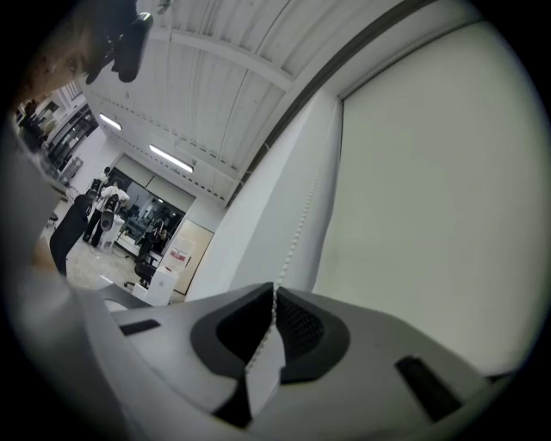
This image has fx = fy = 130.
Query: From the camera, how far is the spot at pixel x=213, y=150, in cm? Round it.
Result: 200cm
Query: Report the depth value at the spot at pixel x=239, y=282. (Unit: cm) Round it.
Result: 16cm
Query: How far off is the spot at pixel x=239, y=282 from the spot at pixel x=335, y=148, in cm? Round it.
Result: 48cm
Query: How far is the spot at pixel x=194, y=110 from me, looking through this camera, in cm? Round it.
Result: 135cm
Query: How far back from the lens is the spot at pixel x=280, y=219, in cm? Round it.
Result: 22cm
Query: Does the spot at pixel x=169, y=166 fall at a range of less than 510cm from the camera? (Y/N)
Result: Y
